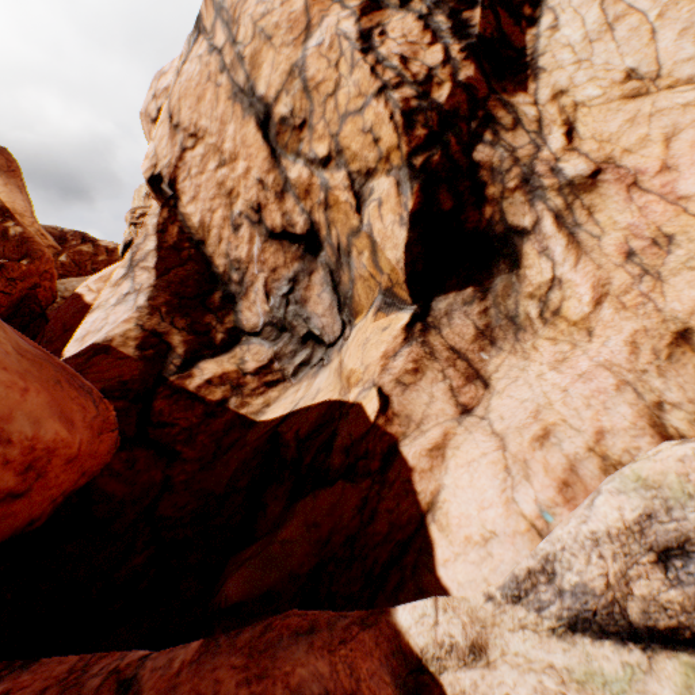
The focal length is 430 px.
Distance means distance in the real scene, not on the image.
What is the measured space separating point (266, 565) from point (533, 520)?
4.33 meters

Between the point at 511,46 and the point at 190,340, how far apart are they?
13642 mm

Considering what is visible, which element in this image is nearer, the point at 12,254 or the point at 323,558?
the point at 323,558

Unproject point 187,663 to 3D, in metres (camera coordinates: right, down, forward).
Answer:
(-1.34, 2.67, 4.02)

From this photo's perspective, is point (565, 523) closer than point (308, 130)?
Yes

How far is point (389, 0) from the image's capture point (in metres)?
12.1

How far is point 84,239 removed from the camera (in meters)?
72.3

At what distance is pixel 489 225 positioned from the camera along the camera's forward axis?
35.4 feet

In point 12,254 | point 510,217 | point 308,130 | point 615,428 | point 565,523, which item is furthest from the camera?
point 12,254

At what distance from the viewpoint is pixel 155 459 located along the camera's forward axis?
38.6 feet

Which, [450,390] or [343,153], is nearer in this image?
[450,390]

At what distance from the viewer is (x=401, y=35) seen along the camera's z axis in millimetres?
11572

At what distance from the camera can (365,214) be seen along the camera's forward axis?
462 inches

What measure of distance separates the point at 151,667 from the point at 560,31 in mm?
15567

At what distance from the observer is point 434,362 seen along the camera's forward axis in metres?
9.72

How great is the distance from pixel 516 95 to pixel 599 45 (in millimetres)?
2447

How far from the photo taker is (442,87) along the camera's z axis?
1081 cm

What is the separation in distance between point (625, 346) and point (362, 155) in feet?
26.9

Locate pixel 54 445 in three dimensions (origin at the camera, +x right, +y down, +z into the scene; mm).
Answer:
(-4091, 1345, 6587)

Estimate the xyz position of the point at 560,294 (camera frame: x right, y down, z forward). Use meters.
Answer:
(4.89, -1.22, 9.51)

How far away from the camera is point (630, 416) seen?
7012mm

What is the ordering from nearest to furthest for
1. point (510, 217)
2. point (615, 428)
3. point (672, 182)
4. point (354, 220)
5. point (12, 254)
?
point (615, 428) < point (672, 182) < point (510, 217) < point (354, 220) < point (12, 254)

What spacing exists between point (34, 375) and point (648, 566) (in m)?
8.01
